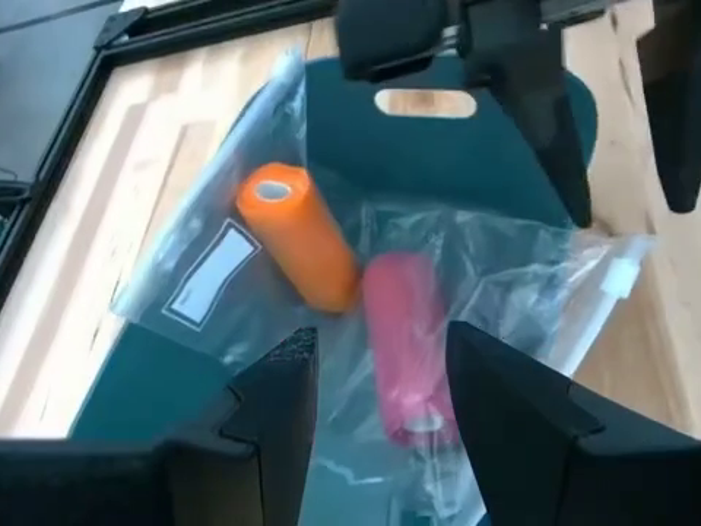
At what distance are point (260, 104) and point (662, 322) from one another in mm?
255

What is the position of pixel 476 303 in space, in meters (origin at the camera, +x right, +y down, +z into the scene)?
(0.077, 0.025, 0.290)

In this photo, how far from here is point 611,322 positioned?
10.92 inches

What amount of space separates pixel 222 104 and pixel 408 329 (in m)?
0.344

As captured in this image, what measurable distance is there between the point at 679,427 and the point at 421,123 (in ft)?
0.701

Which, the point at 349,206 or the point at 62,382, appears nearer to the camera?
the point at 349,206

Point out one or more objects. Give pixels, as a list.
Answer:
- clear bag (498,316)

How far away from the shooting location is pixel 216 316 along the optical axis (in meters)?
0.244

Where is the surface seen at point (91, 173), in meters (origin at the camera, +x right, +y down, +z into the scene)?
(-0.275, -0.095, 0.495)

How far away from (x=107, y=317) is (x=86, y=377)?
51 mm

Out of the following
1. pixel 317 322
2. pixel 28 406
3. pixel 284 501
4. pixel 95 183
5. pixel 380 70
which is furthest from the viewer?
pixel 95 183

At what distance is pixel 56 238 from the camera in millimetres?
461

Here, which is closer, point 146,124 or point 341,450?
point 341,450

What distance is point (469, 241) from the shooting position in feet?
1.021

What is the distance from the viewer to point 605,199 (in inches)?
12.40

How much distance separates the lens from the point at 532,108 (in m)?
0.171

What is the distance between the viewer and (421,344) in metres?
0.253

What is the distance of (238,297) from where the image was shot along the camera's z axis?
25.5cm
